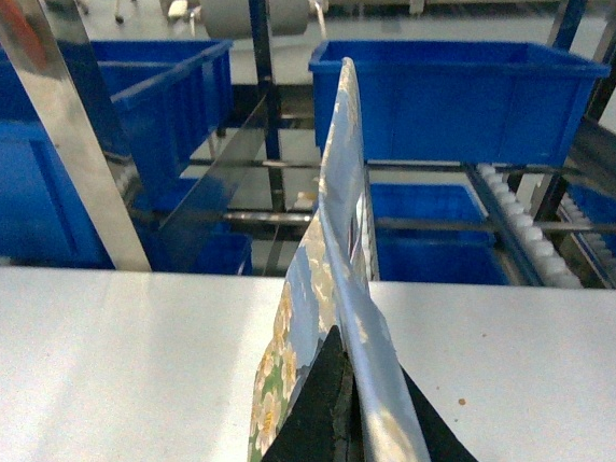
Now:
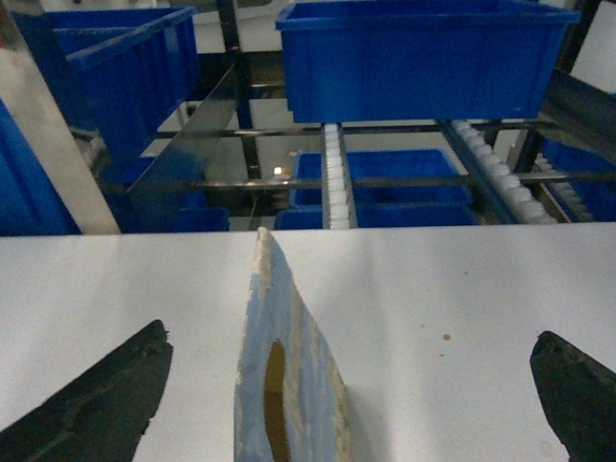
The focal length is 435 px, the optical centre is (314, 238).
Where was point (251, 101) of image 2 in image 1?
[280, 131]
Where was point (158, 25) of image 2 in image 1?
[197, 61]
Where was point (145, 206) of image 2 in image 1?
[175, 241]
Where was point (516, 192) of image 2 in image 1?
[538, 245]
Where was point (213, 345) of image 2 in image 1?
[233, 392]
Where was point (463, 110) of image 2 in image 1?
[488, 155]
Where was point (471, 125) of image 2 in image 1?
[495, 169]
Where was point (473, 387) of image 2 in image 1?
[485, 456]
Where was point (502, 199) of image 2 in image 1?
[524, 251]
